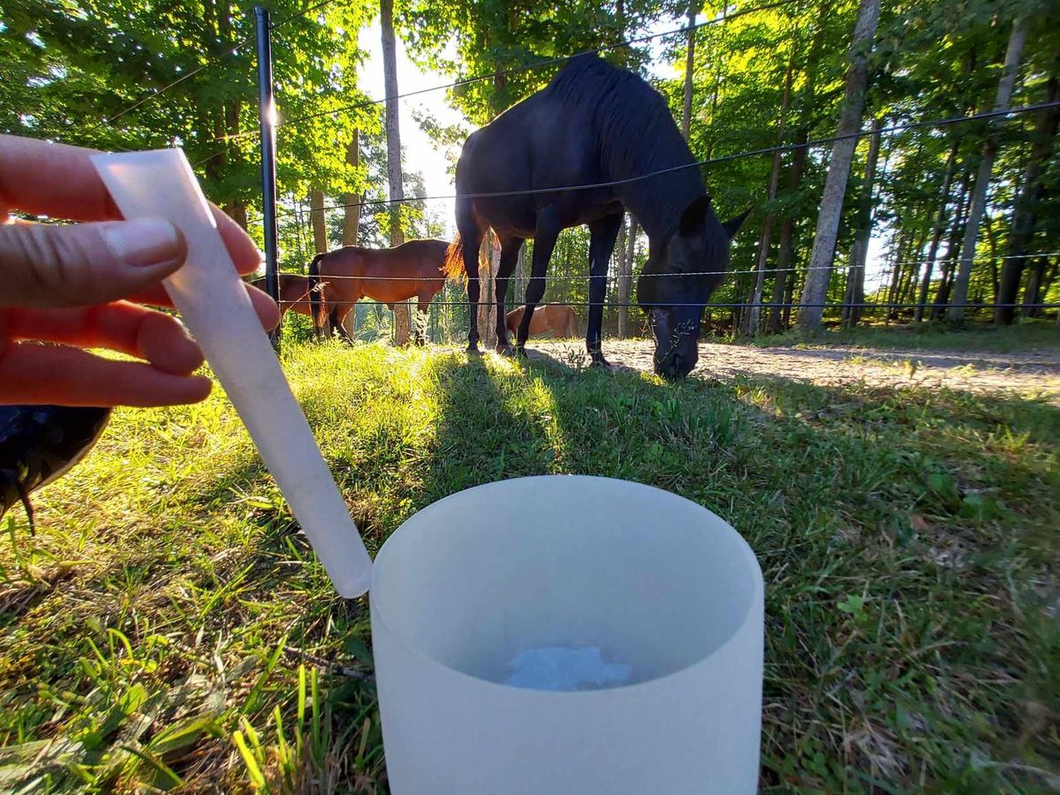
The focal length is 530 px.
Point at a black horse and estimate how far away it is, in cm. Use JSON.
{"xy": [593, 154], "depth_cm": 292.7}
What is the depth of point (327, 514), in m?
1.14
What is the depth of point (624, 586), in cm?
127.8
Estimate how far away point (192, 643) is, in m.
1.39
